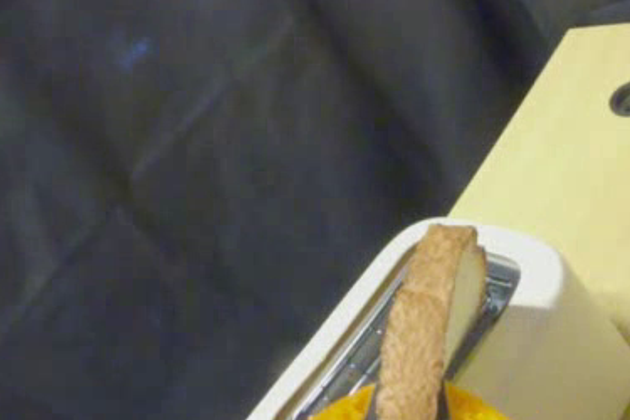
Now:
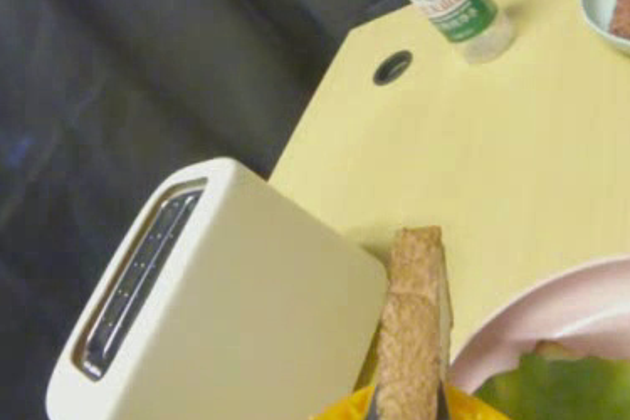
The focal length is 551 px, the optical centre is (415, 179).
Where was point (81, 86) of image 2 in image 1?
[256, 35]
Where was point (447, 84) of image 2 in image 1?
out of view
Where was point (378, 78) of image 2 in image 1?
[615, 105]
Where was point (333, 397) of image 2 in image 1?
out of view
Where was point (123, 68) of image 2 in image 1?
[309, 22]
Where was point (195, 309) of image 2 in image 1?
out of view
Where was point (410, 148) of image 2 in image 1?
out of view
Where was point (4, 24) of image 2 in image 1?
out of view
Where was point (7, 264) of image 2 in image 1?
[131, 222]
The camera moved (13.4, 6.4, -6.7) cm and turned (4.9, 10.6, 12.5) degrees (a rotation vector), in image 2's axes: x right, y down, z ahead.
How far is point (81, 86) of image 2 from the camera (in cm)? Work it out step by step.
Match in image 1: (256, 35)
Lens distortion: too large to triangulate
Depth by eye ≈ 70.4 cm
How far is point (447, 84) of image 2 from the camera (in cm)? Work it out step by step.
Match in image 1: out of view, so can't triangulate
Depth by eye ≈ 54.7 cm
